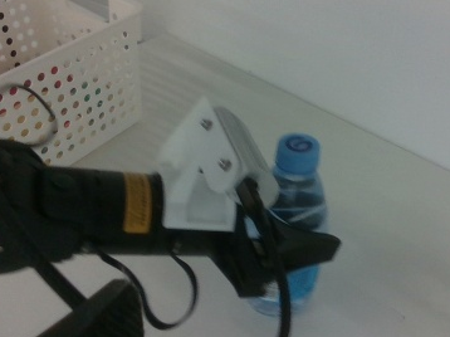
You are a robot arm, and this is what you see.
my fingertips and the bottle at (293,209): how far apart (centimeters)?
27.0
